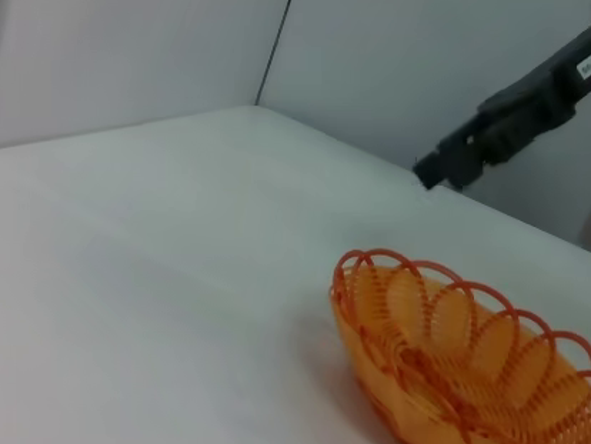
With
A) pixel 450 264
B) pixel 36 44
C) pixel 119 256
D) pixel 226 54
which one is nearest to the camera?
pixel 119 256

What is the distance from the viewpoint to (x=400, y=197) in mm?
782

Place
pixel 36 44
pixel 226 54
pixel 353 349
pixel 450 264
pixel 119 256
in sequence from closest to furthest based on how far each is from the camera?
pixel 353 349
pixel 119 256
pixel 36 44
pixel 450 264
pixel 226 54

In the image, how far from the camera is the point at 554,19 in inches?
31.84

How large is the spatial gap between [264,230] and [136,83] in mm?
182

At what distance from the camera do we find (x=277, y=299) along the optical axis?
509 mm

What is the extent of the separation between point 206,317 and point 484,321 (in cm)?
15.2

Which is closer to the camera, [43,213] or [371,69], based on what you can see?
[43,213]

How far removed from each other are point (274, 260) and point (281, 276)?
0.064ft

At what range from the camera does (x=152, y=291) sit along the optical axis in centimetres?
46.8

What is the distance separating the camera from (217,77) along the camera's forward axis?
81.4 cm

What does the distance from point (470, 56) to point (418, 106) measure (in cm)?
7.0

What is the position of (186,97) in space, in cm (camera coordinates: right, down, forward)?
(-9.7, -11.1, 78.0)

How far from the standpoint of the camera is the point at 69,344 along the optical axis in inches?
15.63

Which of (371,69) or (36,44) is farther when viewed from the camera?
(371,69)

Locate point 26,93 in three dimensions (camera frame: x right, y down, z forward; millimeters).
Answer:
(-178, -85, 586)

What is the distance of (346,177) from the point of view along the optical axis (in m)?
0.783

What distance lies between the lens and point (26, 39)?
0.562m

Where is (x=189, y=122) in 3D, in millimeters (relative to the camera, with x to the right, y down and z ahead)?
(-95, -90, 783)

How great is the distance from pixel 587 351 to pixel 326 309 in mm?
184

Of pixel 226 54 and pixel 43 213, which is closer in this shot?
pixel 43 213

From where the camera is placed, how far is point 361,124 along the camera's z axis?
2.932 ft

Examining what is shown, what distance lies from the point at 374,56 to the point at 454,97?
90 millimetres
